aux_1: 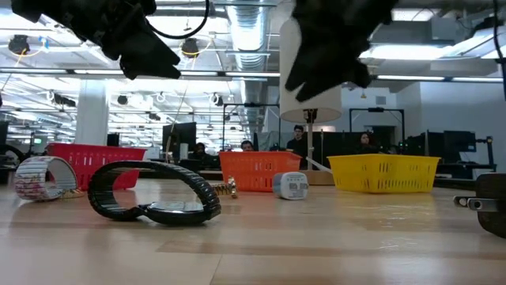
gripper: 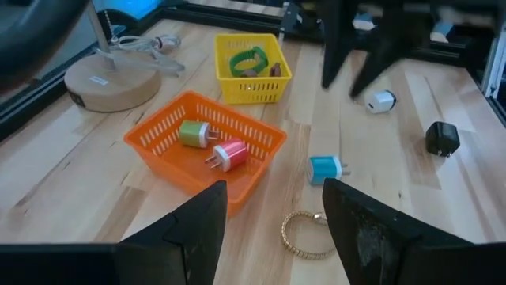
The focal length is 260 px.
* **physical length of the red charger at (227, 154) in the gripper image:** 2.0 in
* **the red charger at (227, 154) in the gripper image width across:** 1.3 in
